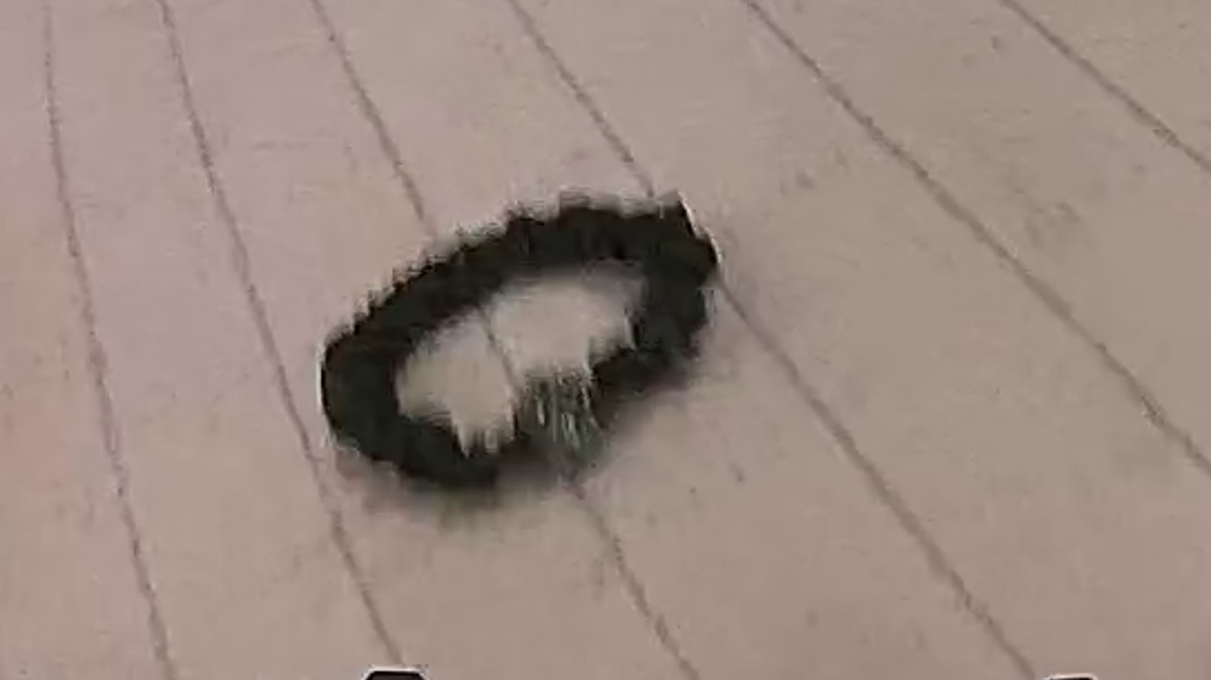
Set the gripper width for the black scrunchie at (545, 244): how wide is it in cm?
Roughly 5.8 centimetres.

